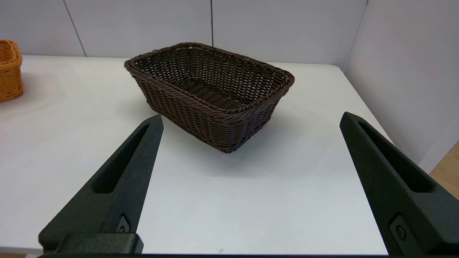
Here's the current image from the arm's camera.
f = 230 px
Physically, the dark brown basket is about 287 millimeters in length.
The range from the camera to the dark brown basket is 530 millimeters.
